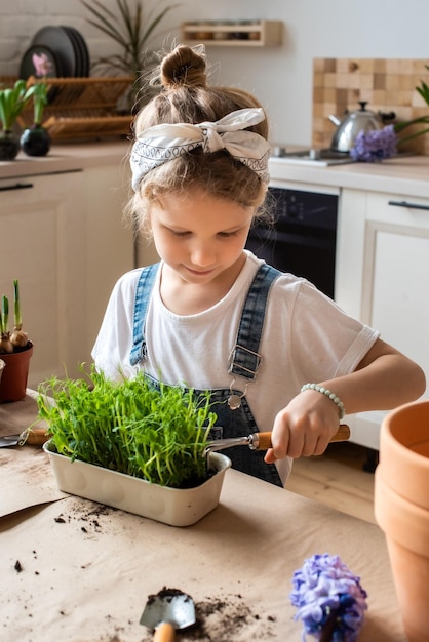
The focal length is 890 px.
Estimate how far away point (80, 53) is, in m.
3.621
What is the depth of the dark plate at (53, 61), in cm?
357.8
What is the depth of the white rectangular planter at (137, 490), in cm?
104.3
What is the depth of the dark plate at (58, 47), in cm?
361.7
